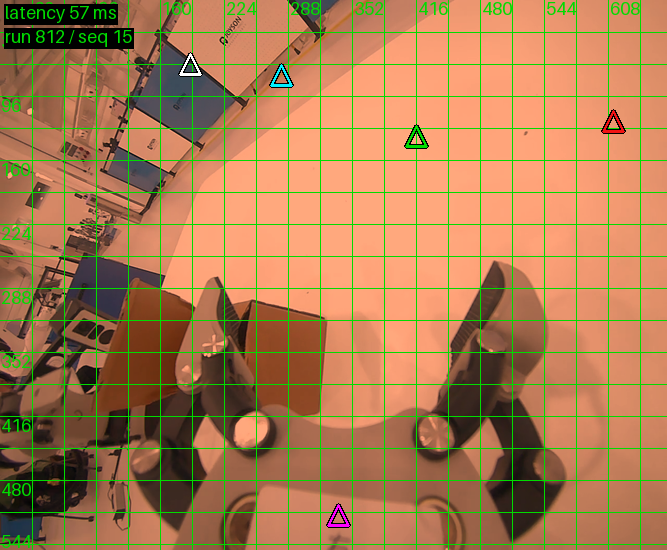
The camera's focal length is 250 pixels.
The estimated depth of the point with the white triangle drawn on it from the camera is 302 centimetres.
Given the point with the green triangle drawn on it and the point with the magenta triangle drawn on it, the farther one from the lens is the point with the green triangle drawn on it.
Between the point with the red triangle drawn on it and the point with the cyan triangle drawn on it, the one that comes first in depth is the point with the red triangle drawn on it.
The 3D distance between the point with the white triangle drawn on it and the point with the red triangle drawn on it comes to 435 centimetres.
